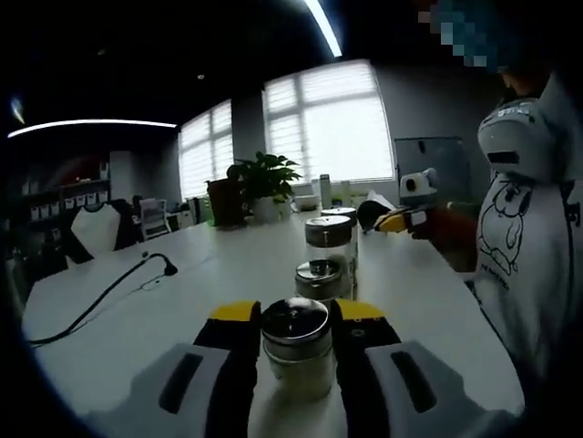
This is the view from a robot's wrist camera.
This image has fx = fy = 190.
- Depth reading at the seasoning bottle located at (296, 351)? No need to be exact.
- I'd estimate 9cm.
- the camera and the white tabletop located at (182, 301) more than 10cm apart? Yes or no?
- yes
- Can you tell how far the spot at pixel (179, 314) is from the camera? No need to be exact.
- I'd estimate 23cm.
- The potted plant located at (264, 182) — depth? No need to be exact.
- Somewhere near 97cm.
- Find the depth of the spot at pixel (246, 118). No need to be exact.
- About 275cm from the camera.
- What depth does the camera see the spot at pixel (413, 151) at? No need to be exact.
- 180cm.
